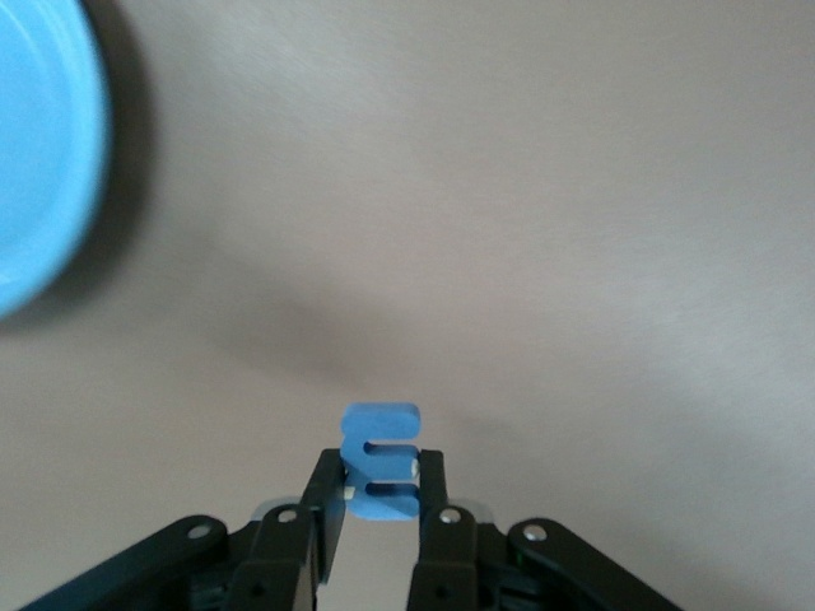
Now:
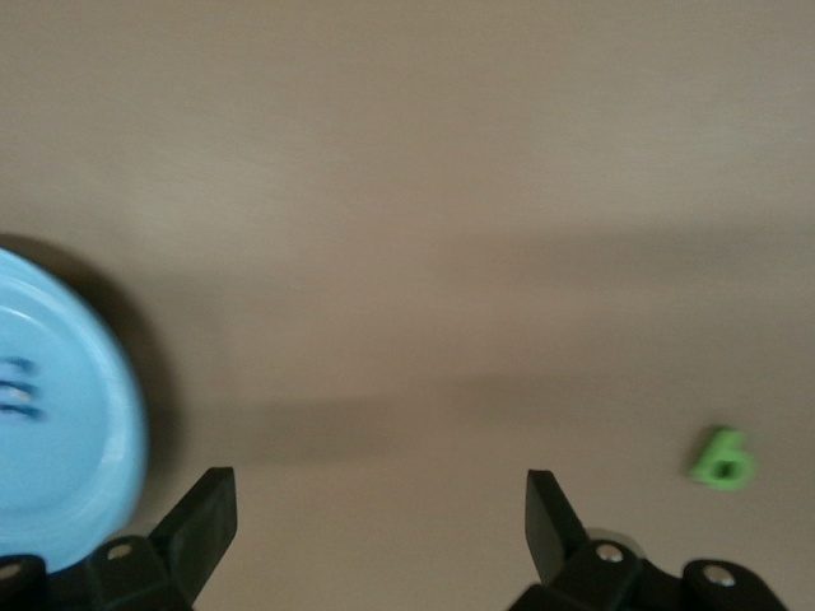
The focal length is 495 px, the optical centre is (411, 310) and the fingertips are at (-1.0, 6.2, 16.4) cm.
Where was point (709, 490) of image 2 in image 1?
out of view
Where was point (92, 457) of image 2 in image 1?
[29, 217]
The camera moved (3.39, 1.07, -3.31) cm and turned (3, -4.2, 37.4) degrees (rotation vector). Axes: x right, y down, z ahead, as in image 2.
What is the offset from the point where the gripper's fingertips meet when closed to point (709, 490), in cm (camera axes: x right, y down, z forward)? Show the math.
In image 1: out of view, so can't triangulate
Depth by eye ≈ 27.4 cm
Right of the camera ≈ 16.7 cm
Down from the camera ≈ 10.1 cm
Offset = (right, down, depth) - fingertips = (16.7, 10.1, 27.4) - (-1.0, 6.2, 16.4) = (17.7, 3.9, 11.0) cm
Between the fingers? no
